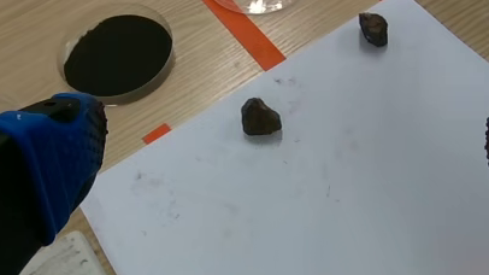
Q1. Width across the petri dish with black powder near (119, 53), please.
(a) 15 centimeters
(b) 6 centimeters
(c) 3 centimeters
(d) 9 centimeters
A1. d

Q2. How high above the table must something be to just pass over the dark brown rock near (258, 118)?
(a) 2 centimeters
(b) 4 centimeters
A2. a

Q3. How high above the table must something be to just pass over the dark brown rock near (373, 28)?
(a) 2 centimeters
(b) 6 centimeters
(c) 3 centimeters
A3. a

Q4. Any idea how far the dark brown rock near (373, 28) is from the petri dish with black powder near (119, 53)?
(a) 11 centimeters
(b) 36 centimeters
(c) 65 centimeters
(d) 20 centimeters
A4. d

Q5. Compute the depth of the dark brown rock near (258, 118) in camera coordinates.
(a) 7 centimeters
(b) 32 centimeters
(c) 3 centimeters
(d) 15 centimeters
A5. b

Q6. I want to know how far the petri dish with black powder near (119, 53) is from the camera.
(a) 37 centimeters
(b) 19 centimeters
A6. a

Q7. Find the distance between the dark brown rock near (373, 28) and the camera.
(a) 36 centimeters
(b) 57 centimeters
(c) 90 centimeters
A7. a

